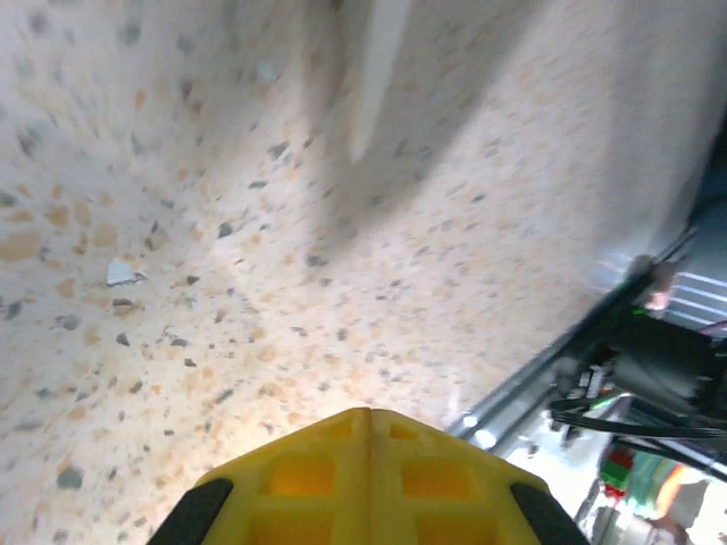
- The spot at (58, 391) — depth? Roughly is fine. Don't use digits.
- sixty-seven millimetres
- Please compare the spot at (150, 392) and the spot at (685, 240) and say which is nearer to the camera.
- the spot at (150, 392)
- I'm trying to figure out if the spot at (122, 363) or the spot at (521, 378) is closer to the camera. Which?
- the spot at (122, 363)
- Estimate the distance between the camera and the spot at (518, 168). Roughly is fine. Don't use digits.
- one hundred fifty-six millimetres
- For this image, is the spot at (377, 497) less than 25 millimetres away from the camera?
- no
- What distance is there between the spot at (521, 378) and the spot at (518, 168)? Roughly is fine. Don't use digits.
- one hundred twenty-six millimetres
